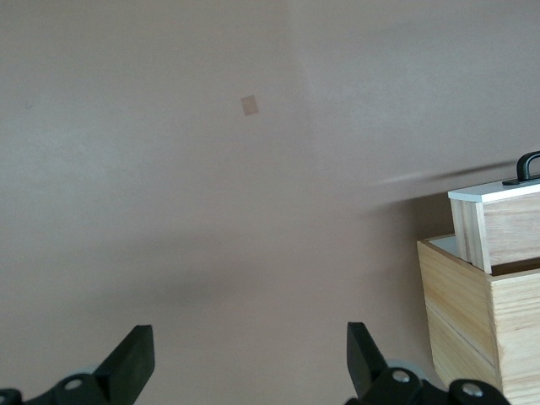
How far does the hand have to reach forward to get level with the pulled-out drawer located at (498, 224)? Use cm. The pulled-out drawer located at (498, 224) is 27.5 centimetres ahead.
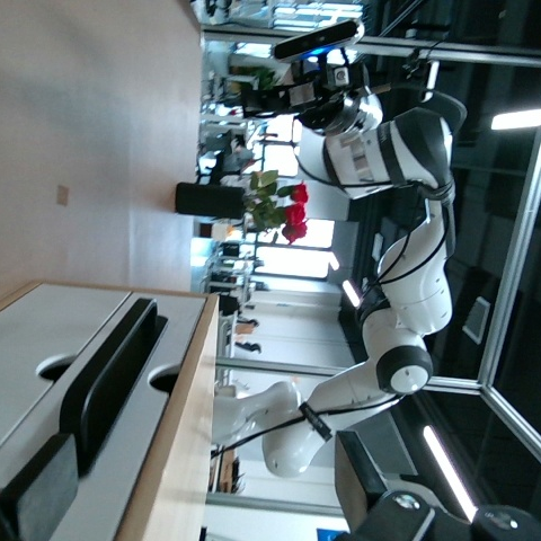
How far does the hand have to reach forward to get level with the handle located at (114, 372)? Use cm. The handle located at (114, 372) is 10.9 centimetres ahead.
